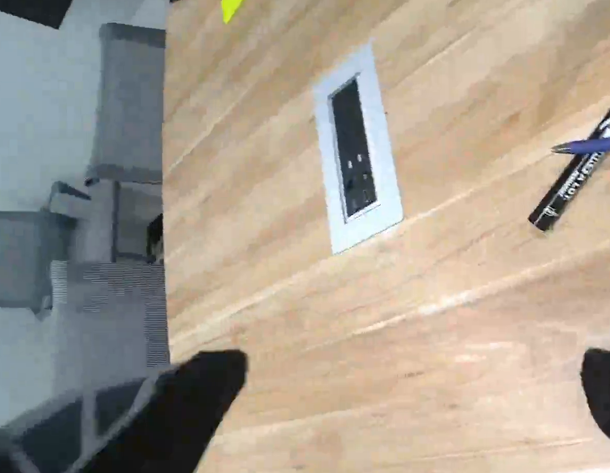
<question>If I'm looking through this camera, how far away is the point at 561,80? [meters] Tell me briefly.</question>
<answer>Estimated at 0.40 m.</answer>
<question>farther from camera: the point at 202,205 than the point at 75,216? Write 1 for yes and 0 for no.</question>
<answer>0</answer>
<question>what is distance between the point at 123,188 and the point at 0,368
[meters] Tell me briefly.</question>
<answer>About 0.96 m apart.</answer>
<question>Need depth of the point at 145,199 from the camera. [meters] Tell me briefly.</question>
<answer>Estimated at 2.70 m.</answer>
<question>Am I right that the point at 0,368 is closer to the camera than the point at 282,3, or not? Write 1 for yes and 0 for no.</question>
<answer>0</answer>
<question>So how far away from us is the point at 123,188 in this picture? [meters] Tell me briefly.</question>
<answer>Depth: 2.41 m.</answer>
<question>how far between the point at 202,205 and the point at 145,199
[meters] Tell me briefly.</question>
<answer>Straight line: 1.89 m.</answer>
